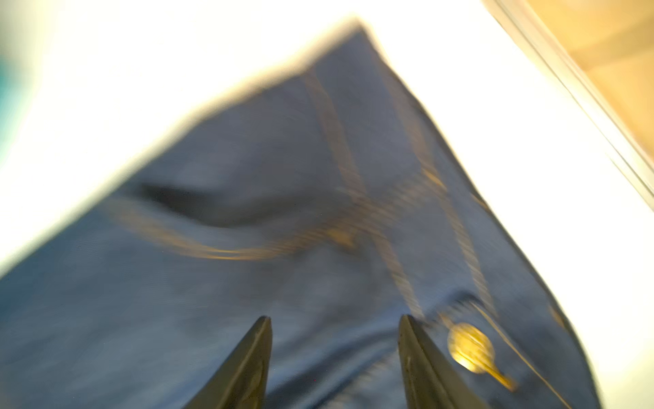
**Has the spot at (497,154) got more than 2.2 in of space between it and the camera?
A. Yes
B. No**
A

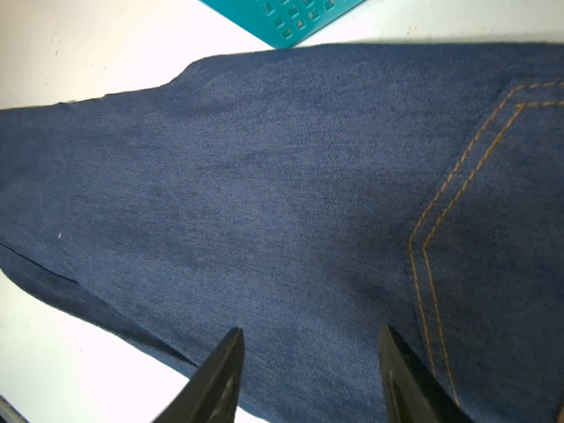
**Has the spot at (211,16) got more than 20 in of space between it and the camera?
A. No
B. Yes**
A

